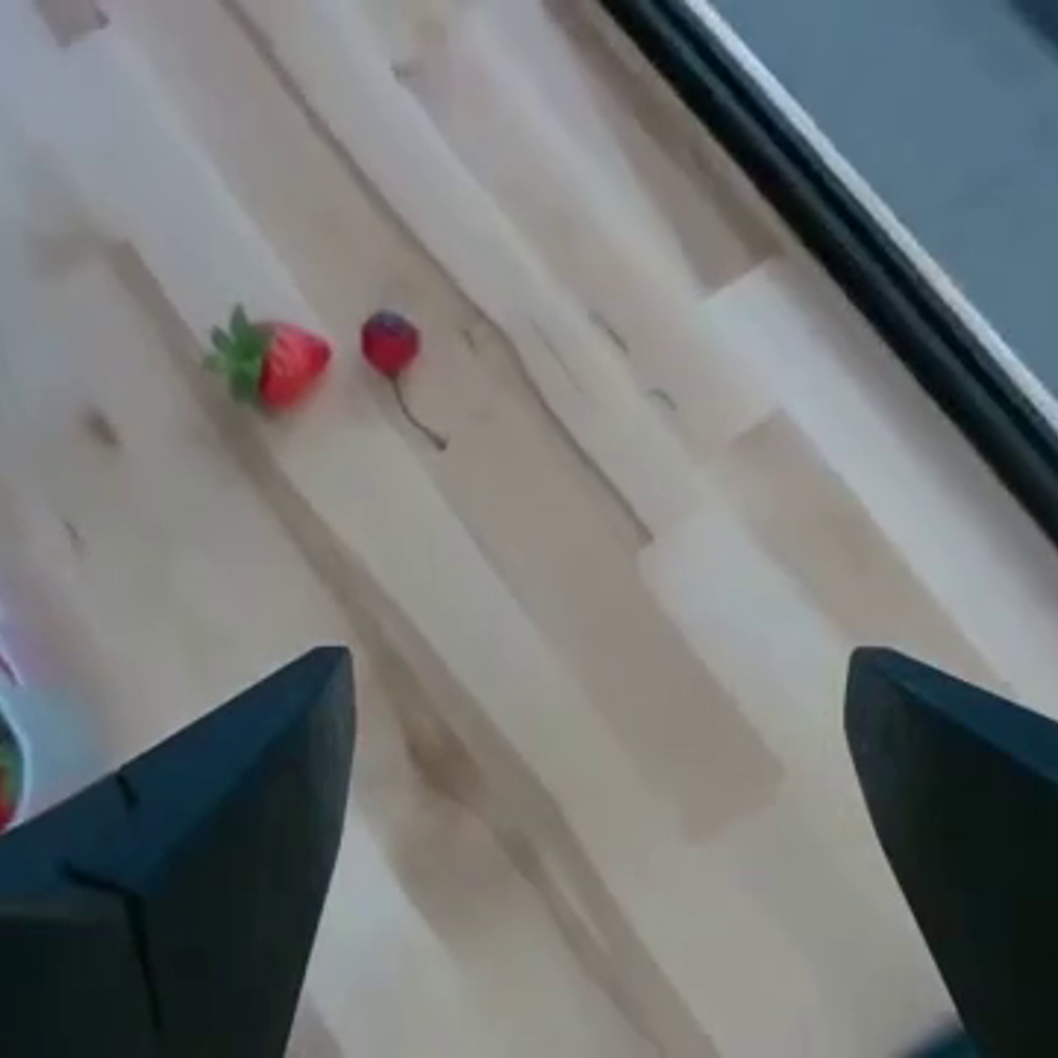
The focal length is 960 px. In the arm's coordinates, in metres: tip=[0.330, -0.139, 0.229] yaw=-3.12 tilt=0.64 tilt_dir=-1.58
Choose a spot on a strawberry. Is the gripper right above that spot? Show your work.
Strawberry: at (283, 360)
Spot straight below the gripper: (549, 765)
Offset right in the picture ≈ -0.096 m
Offset up in the picture ≈ 0.138 m
Picture right, in the arm's axes = (cos(yaw), sin(yaw)) = (cos(-3.12), sin(-3.12)) = (-1.000, -0.022)
Picture up, in the arm's axes = (-sin(yaw), cos(yaw)) = (0.022, -1.000)
Move = offset right × picture right + offset up × picture up = -0.096 × (-1.000, -0.022) + 0.138 × (0.022, -1.000) = (0.099, -0.136) m
New position = tip + move = (0.330, -0.139) + (0.099, -0.136) = (0.429, -0.275) m
Distance to move = √(0.099² + (-0.136)²) = 0.168 m
Lined up (within 0.02 m)? 0.168 ≥ 0.02, so no
